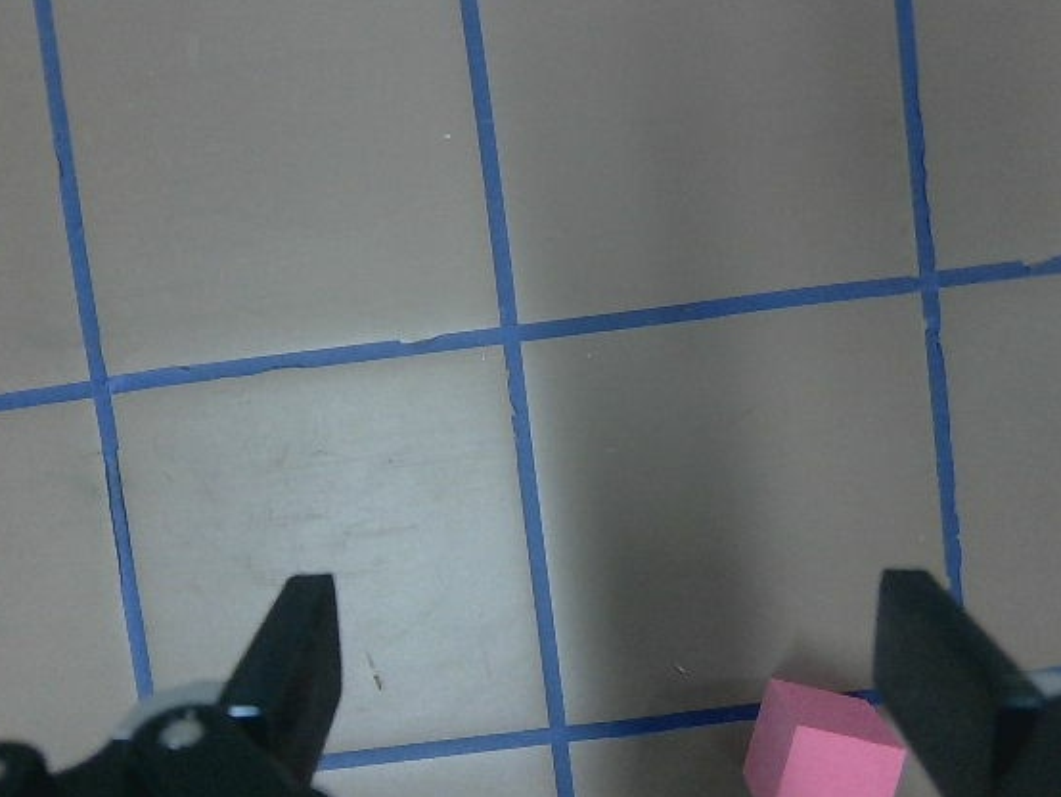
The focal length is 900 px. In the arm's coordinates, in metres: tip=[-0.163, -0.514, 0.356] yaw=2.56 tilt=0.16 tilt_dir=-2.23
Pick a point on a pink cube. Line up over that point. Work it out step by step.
Pink cube: at (822, 769)
Spot straight below the gripper: (570, 413)
Offset right in the image ≈ 0.127 m
Offset up in the image ≈ -0.182 m
Image right, in the arm's axes = (cos(yaw), sin(yaw)) = (cos(2.56), sin(2.56)) = (-0.836, 0.549)
Image up, in the arm's axes = (-sin(yaw), cos(yaw)) = (-0.549, -0.836)
Move = offset right × image right + offset up × image up = 0.127 × (-0.836, 0.549) + (-0.182) × (-0.549, -0.836) = (-0.006, 0.222) m
New position = tip + move = (-0.163, -0.514) + (-0.006, 0.222) = (-0.169, -0.292) m
Distance to move = √((-0.006)² + 0.222²) = 0.222 m
Lined up to begin with (within 0.02 m)? 0.222 ≥ 0.02, so no
